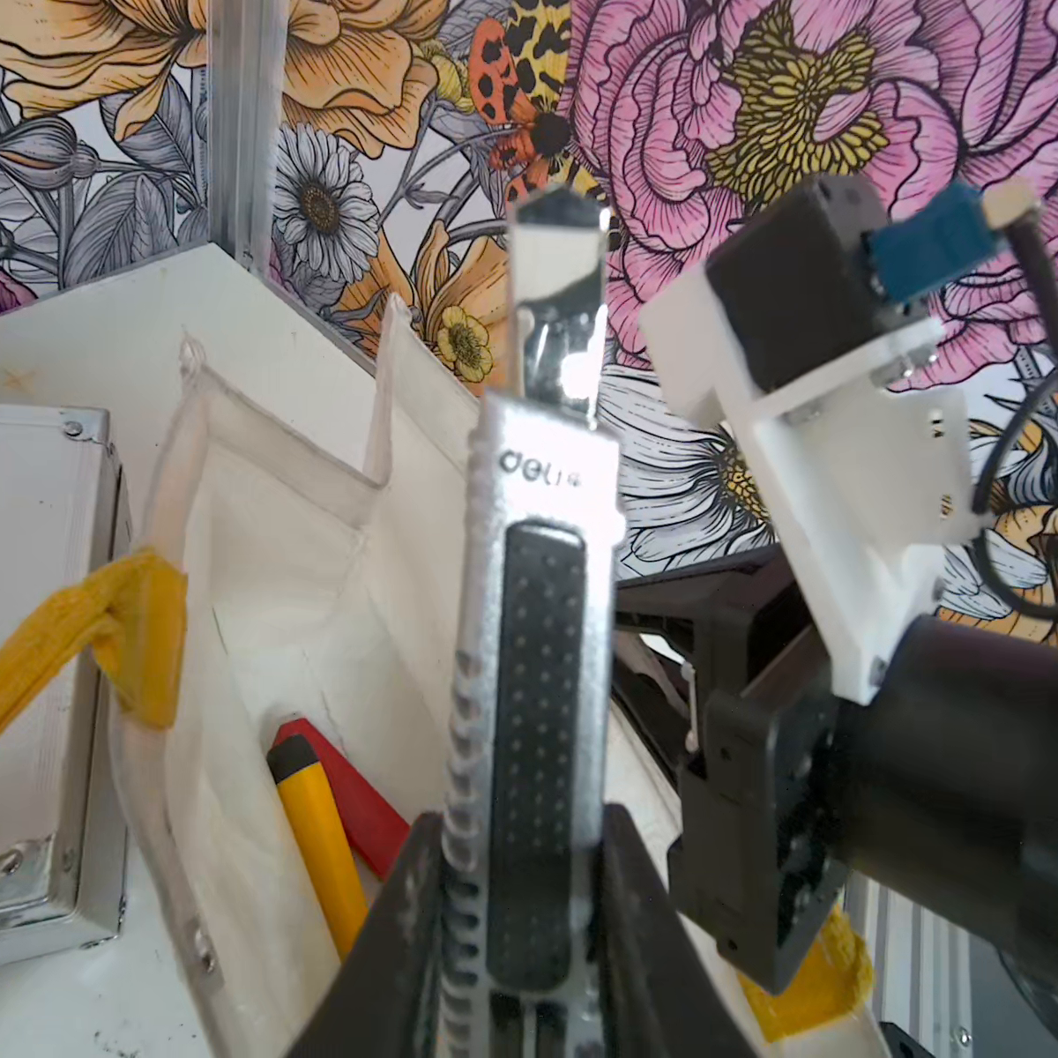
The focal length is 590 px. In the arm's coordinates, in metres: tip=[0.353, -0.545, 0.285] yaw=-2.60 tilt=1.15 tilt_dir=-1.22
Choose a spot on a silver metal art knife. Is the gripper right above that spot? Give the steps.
Silver metal art knife: pixel (542, 639)
Spot straight below the gripper: (523, 848)
Offset right in the picture ≈ -0.011 m (measured in the arm's xy plane; from this camera angle, the point appears right of the landing spot)
Offset up in the picture ≈ 0.019 m
Picture right, in the arm's axes = (cos(yaw), sin(yaw)) = (cos(-2.60), sin(-2.60)) = (-0.857, -0.516)
Picture up, in the arm's axes = (-sin(yaw), cos(yaw)) = (0.516, -0.857)
Move = offset right · picture right + offset up · picture up = -0.011 · (-0.857, -0.516) + 0.019 · (0.516, -0.857) = (0.019, -0.011) m
Goal = tip + move = (0.353, -0.545) + (0.019, -0.011) = (0.372, -0.556) m
Length of the move = √(0.019² + (-0.011)²) = 0.022 m
Lined up (within 0.02 m)? 0.022 ≥ 0.02, so no
